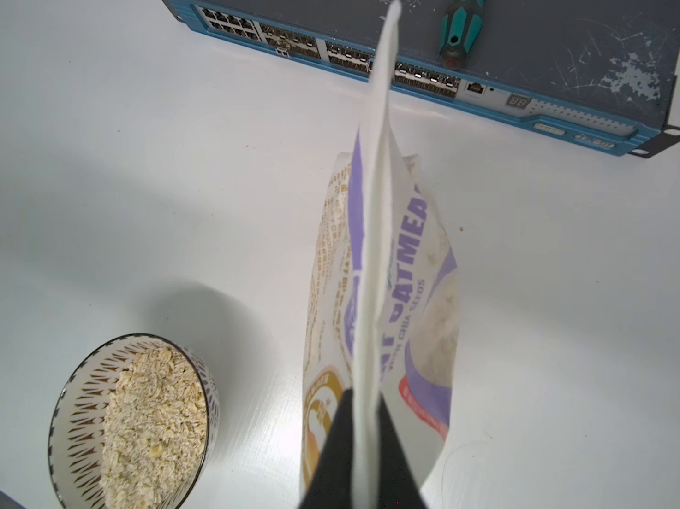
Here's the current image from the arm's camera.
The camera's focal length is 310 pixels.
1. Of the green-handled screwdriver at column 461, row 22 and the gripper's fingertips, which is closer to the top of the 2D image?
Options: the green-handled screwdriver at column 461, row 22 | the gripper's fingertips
the green-handled screwdriver at column 461, row 22
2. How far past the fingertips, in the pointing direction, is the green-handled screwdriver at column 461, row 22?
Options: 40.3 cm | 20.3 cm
20.3 cm
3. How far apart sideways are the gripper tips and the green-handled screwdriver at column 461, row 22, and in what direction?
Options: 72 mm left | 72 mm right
72 mm right
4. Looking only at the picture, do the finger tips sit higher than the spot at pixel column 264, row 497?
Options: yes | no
yes
